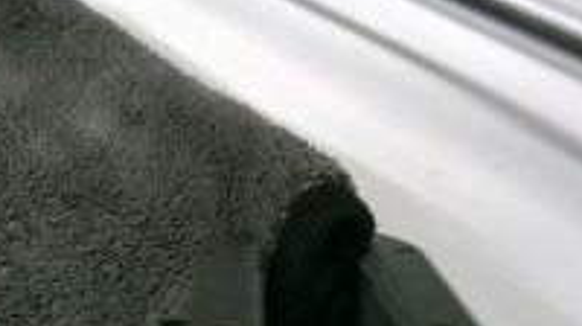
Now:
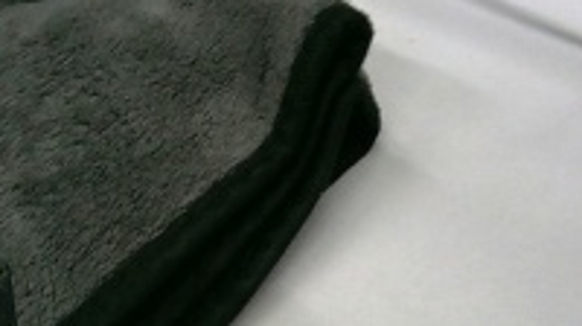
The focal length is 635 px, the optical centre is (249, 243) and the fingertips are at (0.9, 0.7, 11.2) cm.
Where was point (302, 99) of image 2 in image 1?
[288, 321]
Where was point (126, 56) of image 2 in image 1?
[52, 202]
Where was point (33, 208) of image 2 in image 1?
out of view
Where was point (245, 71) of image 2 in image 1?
[215, 250]
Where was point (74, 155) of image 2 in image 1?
out of view
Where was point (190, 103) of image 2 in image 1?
[142, 293]
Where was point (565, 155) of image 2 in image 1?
out of view
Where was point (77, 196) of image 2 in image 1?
out of view
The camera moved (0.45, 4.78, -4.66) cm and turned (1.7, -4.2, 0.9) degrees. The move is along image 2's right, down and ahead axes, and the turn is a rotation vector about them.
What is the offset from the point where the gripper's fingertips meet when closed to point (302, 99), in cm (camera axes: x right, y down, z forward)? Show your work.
Same point in image 1: (288, 321)
Lens distortion: small
Corrected for the turn = (288, 321) rotated by (-1.7, 4.2, -0.9) degrees = (337, 340)
Parallax in y = 340 - 99 = 241 px
Pixels from centre = 340 - 243 = 97 px
Depth = (focal length * move down - pixels from centre * move ahead) / parallax = (635 * 4.78 - 97 * (-4.66)) / 241 = (3035.3 - (-452.02)) / 241 = 3487.32 / 241 = 14.5 cm
Right of the camera = (x - centre x) * depth / focal length = (302 - 249) * 14.5 / 635 = 1.2 cm
Down from the camera = (y - centre y) * depth / focal length = (99 - 243) * 14.5 / 635 = -3.3 cm
From the fingertips = (right, down, depth) - fingertips = (1.2, -3.3, 14.5) - (0.9, 0.7, 11.2) = (0.3, -4.0, 3.3) cm
Would the fingertips close on that exact spot? no
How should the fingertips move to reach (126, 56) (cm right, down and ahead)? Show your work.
Same point in image 1: (52, 202)
Lens distortion: small
Corrected for the turn = (52, 202) rotated by (-1.7, 4.2, -0.9) degrees = (102, 224)
Parallax in y = 224 - 56 = 168 px
Pixels from centre = 224 - 243 = -19 px
Depth = (focal length * move down - pixels from centre * move ahead) / parallax = (635 * 4.78 - (-19) * (-4.66)) / 168 = (3035.3 - 88.54) / 168 = 2946.76 / 168 = 17.5 cm
Right of the camera = (x - centre x) * depth / focal length = (126 - 249) * 17.5 / 635 = -3.4 cm
Down from the camera = (y - centre y) * depth / focal length = (56 - 243) * 17.5 / 635 = -5.2 cm
From the fingertips = (right, down, depth) - fingertips = (-3.4, -5.2, 17.5) - (0.9, 0.7, 11.2) = (-4.3, -5.9, 6.3) cm
Would the fingertips close on that exact spot? no
